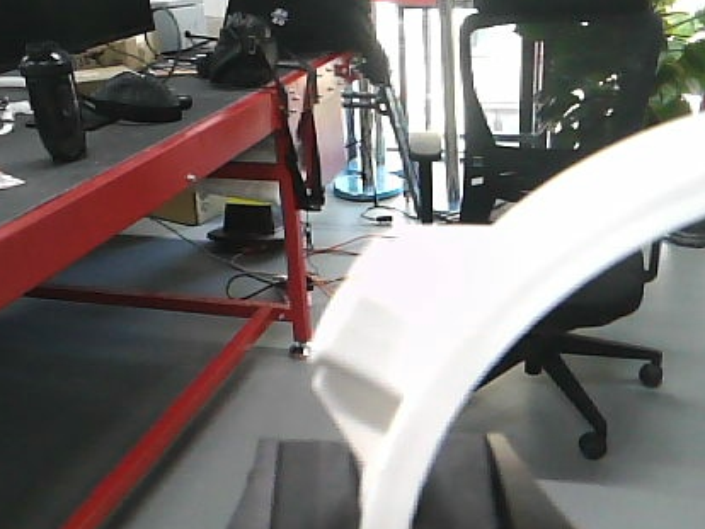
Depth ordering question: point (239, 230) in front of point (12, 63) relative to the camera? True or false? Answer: False
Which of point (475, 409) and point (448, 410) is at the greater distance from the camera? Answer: Comparing point (475, 409) with point (448, 410), the object at greater depth is point (475, 409).
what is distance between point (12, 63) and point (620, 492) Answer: From point (12, 63) to point (620, 492) it is 148 cm.
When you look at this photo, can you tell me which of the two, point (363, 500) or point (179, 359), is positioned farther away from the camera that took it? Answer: Measured from the camera, the farther of point (363, 500) and point (179, 359) is point (179, 359).
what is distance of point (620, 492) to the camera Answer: Point (620, 492) has a depth from the camera of 175 cm.
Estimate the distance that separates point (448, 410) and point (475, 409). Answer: distance from point (448, 410) to point (475, 409) is roughly 201 cm
